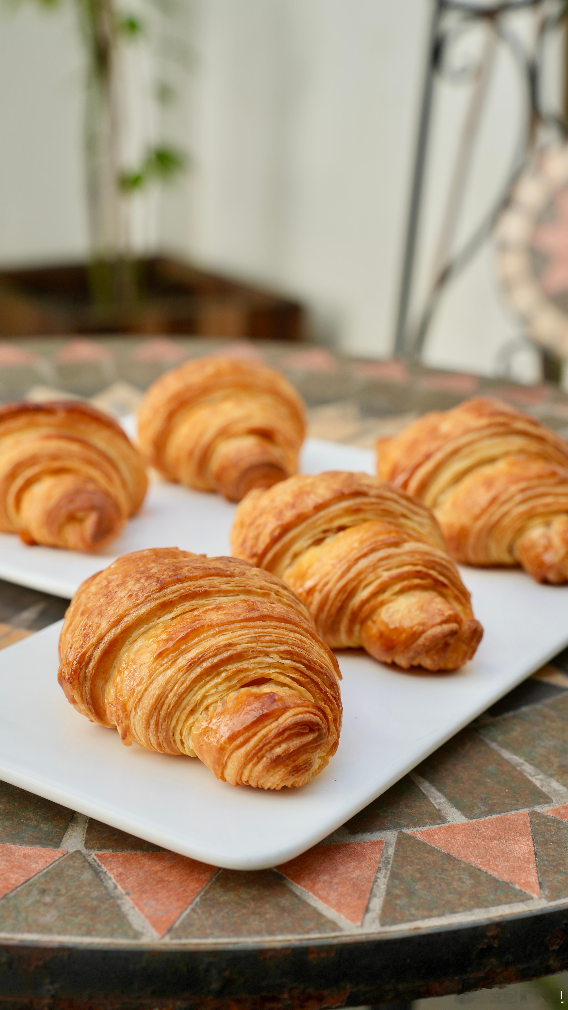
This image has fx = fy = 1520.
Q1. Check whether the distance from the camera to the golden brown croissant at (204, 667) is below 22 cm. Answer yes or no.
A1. no

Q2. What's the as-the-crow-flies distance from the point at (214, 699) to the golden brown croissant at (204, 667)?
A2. 1.2 cm

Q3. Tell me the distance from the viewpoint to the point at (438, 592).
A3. 63.2 cm

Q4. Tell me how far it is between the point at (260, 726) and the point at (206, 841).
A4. 4.5 cm

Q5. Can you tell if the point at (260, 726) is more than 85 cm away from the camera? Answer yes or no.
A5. no

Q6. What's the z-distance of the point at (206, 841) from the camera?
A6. 49.5 cm

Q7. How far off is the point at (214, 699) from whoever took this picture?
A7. 53.4 cm

